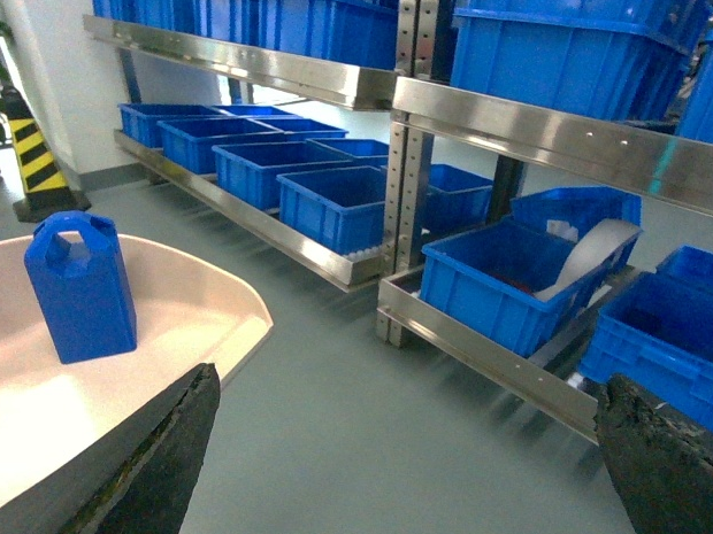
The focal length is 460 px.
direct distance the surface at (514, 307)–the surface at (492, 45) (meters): 0.556
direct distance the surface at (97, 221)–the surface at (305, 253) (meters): 1.279
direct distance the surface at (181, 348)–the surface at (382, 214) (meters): 1.203
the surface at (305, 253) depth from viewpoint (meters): 1.577
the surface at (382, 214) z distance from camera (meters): 1.483
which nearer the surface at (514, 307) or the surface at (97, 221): surface at (97, 221)
